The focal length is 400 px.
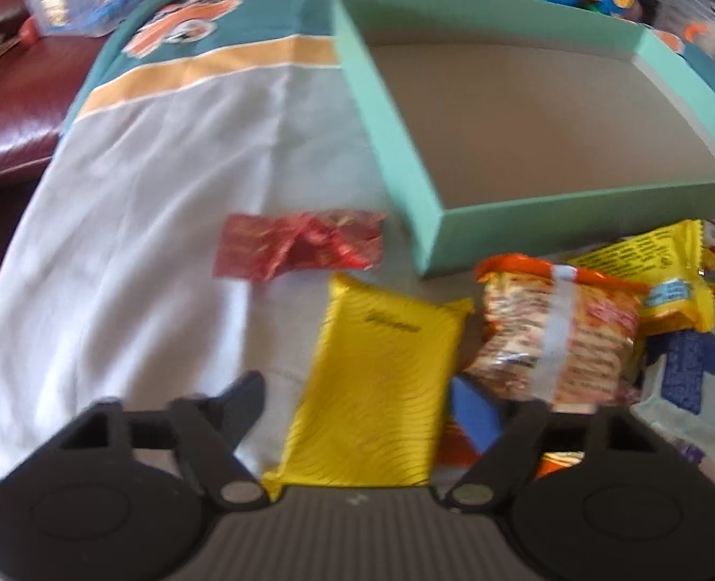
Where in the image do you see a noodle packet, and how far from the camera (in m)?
[558,335], 0.141 m

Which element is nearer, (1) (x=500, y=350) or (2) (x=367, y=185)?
(1) (x=500, y=350)

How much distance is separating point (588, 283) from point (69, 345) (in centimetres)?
26.9

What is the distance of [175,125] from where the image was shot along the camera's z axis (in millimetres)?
260

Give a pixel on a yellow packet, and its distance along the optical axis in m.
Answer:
(378, 382), 0.155 m

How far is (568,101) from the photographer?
0.918ft

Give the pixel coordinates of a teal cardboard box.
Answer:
(394, 144)

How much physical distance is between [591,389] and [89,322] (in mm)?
252

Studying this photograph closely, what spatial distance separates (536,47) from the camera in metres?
0.302

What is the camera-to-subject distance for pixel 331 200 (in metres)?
0.226

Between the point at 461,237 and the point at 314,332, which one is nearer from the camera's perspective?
the point at 461,237

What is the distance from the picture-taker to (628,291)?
0.466ft

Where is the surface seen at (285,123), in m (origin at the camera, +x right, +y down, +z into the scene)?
(-0.050, -0.117, 0.255)

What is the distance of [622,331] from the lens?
136mm

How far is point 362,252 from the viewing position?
180 mm

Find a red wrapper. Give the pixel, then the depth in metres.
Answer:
(298, 244), 0.180 metres

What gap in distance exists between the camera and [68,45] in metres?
0.464

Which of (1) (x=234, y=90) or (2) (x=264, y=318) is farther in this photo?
(1) (x=234, y=90)

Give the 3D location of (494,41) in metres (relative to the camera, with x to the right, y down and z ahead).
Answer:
(0.127, -0.230, 0.295)

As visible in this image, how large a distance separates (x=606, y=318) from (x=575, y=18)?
1.069ft

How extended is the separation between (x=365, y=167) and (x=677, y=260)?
0.608ft
